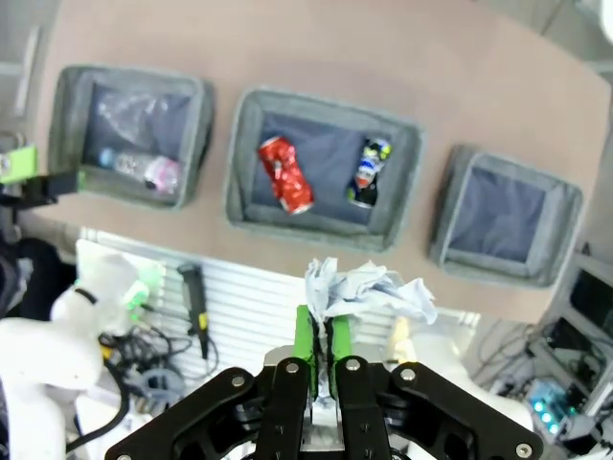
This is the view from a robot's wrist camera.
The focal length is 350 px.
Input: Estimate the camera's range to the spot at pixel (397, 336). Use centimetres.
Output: Somewhere near 85.6 cm.
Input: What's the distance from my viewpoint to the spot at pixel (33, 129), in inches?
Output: About 52.8 in from the camera.
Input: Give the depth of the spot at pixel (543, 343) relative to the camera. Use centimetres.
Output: The depth is 161.2 cm.
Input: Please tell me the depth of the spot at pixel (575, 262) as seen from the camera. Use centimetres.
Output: 151.3 cm, roughly.
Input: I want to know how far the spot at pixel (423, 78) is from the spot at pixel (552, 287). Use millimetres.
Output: ~473 mm
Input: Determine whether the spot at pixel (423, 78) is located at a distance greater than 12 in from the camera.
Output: Yes
